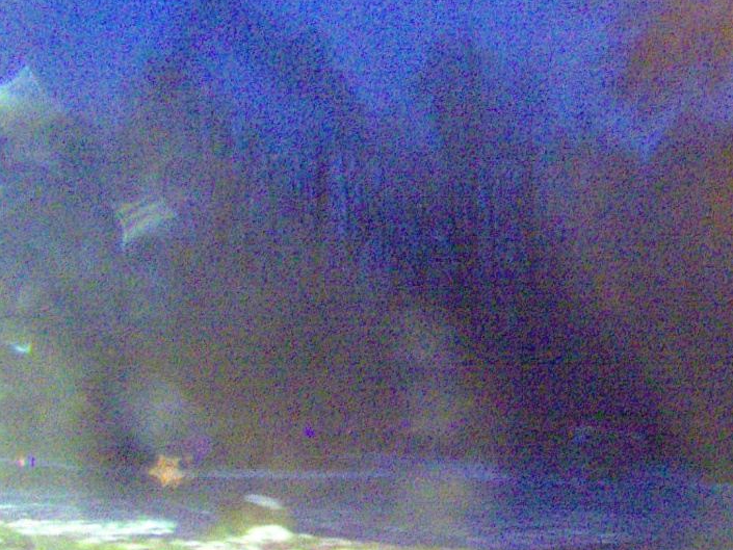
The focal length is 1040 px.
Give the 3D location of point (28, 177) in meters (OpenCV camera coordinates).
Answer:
(-22.21, -6.10, 74.03)

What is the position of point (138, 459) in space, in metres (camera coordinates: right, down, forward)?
(-8.99, 7.22, 42.36)

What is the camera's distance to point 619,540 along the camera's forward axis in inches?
562

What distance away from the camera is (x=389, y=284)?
222 ft

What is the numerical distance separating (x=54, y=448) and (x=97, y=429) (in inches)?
104

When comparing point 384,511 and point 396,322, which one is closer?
point 384,511

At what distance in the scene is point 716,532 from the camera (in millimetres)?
15390

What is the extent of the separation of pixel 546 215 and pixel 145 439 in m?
25.2

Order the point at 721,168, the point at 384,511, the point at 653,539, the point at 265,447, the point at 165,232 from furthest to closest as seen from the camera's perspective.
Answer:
the point at 165,232
the point at 265,447
the point at 384,511
the point at 653,539
the point at 721,168

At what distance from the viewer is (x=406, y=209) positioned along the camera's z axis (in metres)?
54.9

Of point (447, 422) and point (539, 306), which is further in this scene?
point (447, 422)

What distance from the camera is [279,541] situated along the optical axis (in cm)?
1239

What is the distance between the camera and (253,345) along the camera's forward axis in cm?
4302

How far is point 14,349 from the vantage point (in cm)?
6224

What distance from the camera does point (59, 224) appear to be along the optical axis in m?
69.8

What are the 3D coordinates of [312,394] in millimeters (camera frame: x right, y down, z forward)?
(-2066, 4563, 40762)

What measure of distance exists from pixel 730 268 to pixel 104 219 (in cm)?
4261

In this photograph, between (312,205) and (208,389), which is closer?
(208,389)

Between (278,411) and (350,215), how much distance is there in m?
21.2

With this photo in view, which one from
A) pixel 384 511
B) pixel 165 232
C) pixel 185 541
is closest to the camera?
pixel 185 541

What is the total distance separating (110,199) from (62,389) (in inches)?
1034

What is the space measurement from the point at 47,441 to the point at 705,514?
35.4 meters

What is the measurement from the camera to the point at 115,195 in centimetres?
6670
